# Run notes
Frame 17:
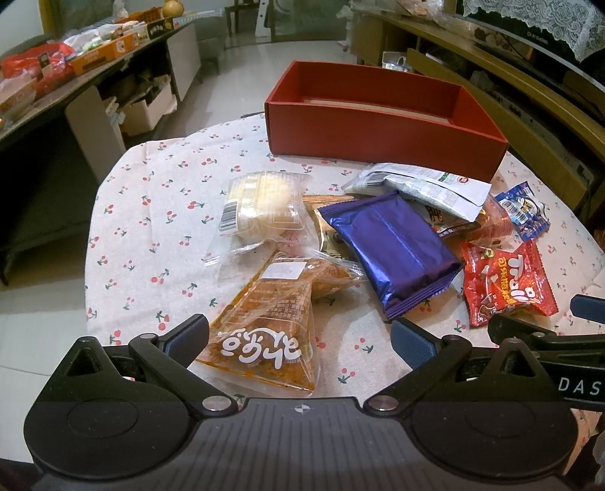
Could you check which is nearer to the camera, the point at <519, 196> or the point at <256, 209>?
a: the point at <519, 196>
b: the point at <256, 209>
b
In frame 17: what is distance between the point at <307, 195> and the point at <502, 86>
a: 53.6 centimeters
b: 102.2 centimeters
a
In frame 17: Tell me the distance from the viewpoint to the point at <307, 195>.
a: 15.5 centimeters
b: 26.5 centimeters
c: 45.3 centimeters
b
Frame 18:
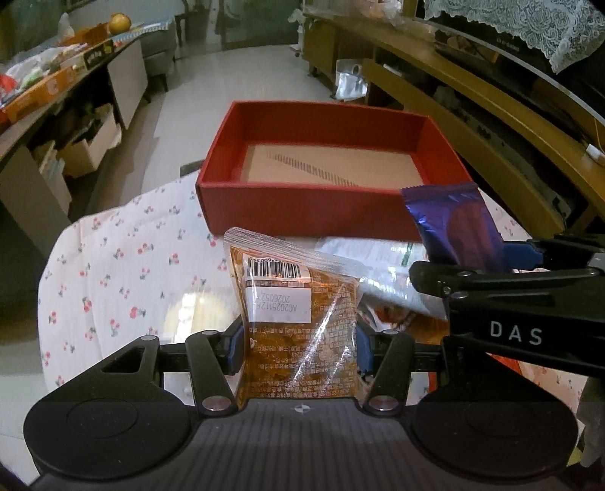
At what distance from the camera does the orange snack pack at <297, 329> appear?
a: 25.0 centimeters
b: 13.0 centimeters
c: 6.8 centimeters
b
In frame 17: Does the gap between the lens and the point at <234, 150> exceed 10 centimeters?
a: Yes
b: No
a
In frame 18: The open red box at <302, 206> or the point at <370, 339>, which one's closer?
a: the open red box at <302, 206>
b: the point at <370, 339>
b
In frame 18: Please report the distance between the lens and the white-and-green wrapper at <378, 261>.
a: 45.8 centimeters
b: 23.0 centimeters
b
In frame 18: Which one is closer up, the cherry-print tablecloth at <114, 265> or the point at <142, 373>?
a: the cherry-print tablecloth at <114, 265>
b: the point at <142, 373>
b
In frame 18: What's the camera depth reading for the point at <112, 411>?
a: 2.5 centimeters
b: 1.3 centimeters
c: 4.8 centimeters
c
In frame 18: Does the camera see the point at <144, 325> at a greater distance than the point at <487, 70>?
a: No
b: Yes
a
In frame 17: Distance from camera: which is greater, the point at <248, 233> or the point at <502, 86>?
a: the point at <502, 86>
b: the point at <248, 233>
a
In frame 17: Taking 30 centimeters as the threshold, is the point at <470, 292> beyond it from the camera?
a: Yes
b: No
b
